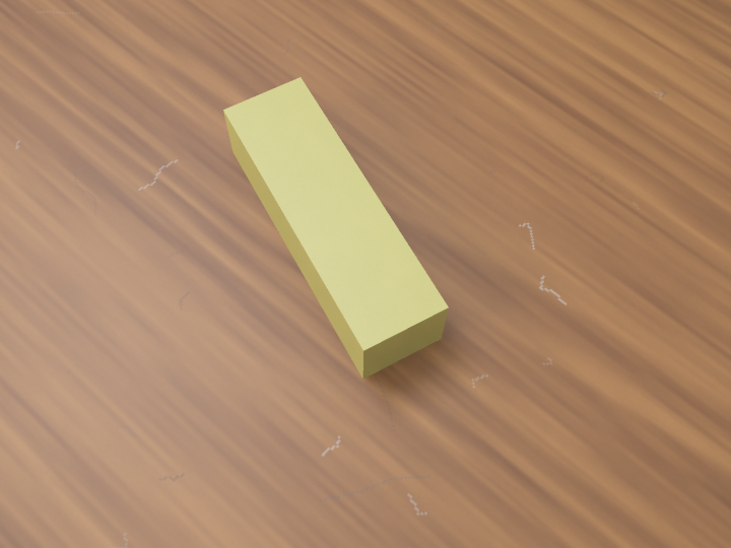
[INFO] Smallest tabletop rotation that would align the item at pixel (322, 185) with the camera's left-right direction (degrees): 61
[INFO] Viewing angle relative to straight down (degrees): 26
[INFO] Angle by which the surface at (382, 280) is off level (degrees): 0
